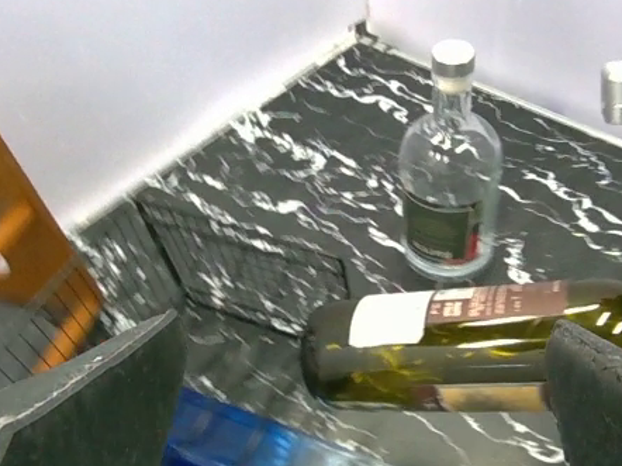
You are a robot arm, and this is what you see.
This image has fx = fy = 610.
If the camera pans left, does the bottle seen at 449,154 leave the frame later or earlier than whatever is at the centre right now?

earlier

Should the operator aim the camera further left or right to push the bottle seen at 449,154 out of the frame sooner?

left

